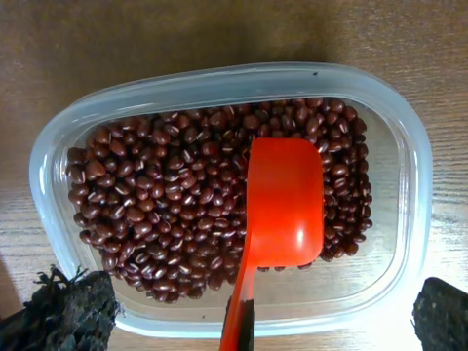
L/R offset from the fingertips to the beans at 155,214:
Left: 5.3 cm.
L/R offset from the fingertips to the scoop at 282,204:
Right: 0.5 cm.
forward gap from fingertips along the gripper's axis to the scoop at 282,204:
3.6 cm.
fingertips to the beans at 155,214 along approach axis:
5.3 cm.
